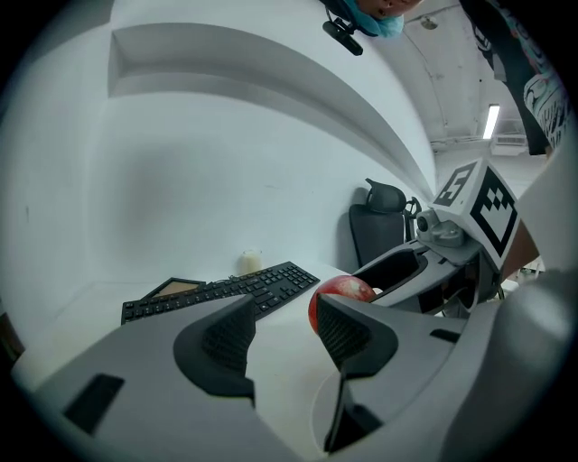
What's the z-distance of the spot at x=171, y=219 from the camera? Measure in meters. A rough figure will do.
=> 0.31 meters.
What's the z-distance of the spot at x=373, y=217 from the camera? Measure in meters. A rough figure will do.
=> 0.65 meters.
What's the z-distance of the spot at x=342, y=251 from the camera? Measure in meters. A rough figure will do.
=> 0.68 meters.
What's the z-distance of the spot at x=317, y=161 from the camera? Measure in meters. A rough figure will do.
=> 0.54 meters.
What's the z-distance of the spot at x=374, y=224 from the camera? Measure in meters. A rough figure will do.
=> 0.65 meters.
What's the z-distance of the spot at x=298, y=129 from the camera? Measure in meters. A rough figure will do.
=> 0.47 meters.
